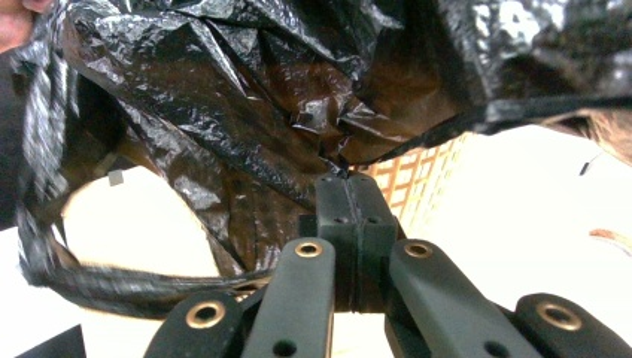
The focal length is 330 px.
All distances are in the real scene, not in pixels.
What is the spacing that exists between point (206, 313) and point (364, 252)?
4.0 cm

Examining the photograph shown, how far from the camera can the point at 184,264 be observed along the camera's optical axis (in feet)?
1.205

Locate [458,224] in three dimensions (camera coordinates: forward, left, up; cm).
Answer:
(40.9, -18.1, -5.8)

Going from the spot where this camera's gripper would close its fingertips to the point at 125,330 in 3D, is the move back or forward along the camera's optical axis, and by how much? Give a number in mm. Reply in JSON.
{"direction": "forward", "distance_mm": 188}

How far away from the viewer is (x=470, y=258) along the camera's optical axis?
0.363m

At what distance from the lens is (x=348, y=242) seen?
0.266ft

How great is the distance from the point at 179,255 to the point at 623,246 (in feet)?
1.690

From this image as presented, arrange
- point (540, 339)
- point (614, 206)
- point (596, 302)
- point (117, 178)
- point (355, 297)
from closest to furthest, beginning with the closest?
point (540, 339)
point (355, 297)
point (596, 302)
point (614, 206)
point (117, 178)

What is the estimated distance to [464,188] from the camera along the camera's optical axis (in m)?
0.471

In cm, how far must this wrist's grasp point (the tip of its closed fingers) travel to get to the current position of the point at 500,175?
47.1

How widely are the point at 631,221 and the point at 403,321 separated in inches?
19.90

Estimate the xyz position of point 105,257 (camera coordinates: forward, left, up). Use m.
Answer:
(0.381, 0.249, -0.093)

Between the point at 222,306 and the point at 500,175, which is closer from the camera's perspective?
the point at 222,306

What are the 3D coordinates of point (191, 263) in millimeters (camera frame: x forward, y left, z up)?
(370, 141, -97)

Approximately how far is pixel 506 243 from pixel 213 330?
41.0 cm

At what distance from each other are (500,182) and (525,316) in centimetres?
48.7

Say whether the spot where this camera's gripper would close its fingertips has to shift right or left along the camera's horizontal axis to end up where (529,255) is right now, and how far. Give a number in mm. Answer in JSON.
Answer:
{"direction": "right", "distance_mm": 234}

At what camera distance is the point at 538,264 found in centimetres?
35.3

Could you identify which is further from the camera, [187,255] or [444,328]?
[187,255]

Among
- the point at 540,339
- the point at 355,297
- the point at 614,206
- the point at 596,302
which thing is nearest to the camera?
the point at 540,339

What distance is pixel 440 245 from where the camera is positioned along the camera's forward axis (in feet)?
1.251

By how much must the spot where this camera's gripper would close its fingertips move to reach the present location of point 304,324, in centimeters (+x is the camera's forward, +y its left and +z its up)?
(-5.9, 1.1, -1.8)

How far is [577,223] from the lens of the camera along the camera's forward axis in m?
0.405

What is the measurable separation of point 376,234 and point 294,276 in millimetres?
25

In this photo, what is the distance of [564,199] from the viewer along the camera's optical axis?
1.456 feet

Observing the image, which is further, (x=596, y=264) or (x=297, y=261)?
(x=596, y=264)

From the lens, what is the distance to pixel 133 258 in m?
0.377
